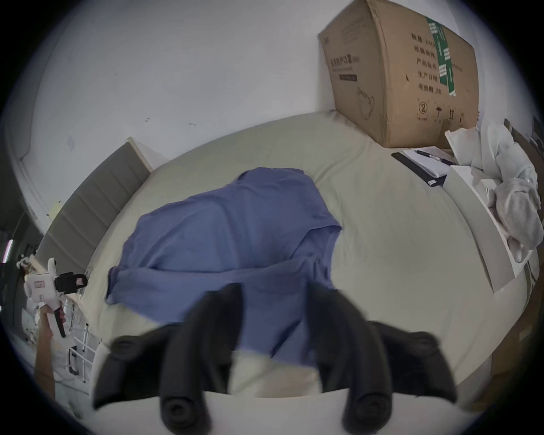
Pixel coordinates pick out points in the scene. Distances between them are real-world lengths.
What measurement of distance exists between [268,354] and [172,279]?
8.13 inches

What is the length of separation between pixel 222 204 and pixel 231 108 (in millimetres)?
799

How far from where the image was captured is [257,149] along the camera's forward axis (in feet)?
1.926

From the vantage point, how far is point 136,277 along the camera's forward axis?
259 millimetres

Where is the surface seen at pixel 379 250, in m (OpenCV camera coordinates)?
(0.167, 0.051, 0.212)

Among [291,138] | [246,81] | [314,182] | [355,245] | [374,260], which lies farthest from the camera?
[246,81]

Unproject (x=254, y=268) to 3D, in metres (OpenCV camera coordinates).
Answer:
(-0.028, 0.081, 0.250)

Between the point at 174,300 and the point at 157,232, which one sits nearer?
the point at 174,300

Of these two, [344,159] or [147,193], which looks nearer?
[344,159]

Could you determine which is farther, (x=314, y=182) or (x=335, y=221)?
(x=314, y=182)

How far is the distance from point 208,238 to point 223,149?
557 mm

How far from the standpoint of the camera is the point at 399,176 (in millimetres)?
298

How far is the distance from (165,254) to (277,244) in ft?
0.875

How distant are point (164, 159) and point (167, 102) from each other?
0.472m

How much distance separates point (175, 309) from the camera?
212 millimetres

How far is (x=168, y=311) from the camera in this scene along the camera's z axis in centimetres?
21.2

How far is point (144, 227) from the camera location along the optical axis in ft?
1.455

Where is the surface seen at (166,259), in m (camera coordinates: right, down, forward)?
(-0.243, 0.096, 0.313)

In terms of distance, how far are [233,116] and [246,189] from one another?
31.13 inches

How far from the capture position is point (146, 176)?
105.9 centimetres

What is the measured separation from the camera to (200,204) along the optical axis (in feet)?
1.323

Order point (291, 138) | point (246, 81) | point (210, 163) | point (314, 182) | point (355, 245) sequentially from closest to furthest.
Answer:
1. point (355, 245)
2. point (314, 182)
3. point (291, 138)
4. point (210, 163)
5. point (246, 81)

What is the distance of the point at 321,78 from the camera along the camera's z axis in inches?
26.42
